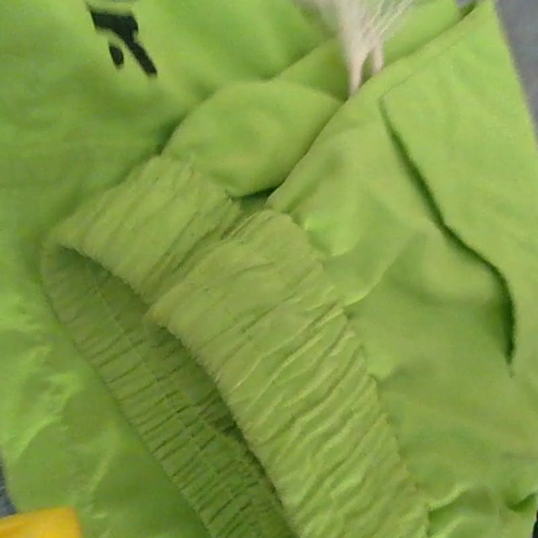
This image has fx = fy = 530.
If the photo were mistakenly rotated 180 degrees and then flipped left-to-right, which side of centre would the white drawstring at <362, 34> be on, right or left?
right
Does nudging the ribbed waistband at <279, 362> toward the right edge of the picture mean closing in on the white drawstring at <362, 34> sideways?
yes
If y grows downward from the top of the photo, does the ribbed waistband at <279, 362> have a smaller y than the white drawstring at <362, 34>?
no
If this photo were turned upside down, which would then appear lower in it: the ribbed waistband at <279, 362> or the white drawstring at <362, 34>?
the white drawstring
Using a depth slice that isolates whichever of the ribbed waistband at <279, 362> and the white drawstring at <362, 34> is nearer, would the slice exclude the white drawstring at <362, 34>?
yes
